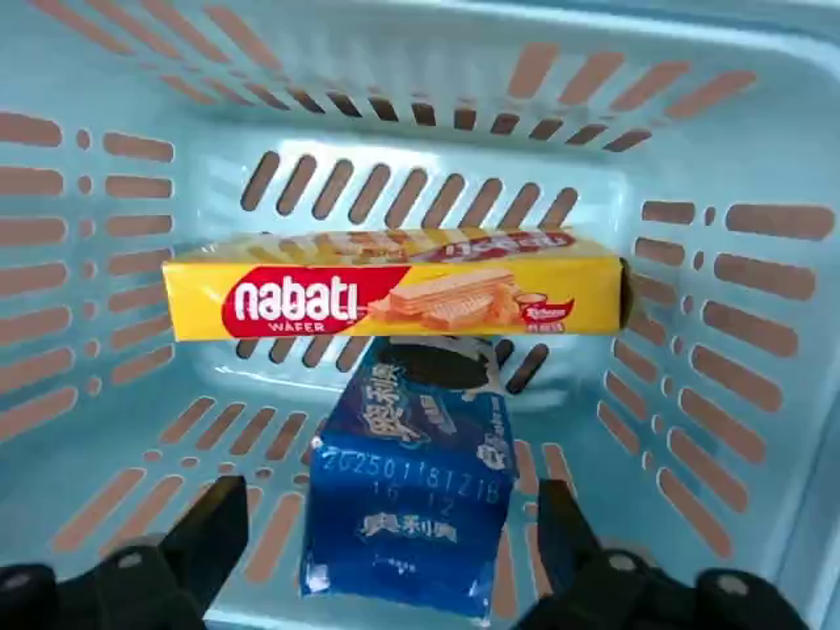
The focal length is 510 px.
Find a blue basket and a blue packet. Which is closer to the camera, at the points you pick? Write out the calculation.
Blue basket: at (709, 327), depth ≈ 20.4 cm
Blue packet: at (410, 507), depth ≈ 14.8 cm
Comparison: 14.8 < 20.4
Closer: blue packet
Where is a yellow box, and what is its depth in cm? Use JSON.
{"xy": [394, 299], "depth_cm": 21.3}
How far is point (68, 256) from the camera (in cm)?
22.1
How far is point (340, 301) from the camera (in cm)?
21.5
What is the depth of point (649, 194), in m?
0.267
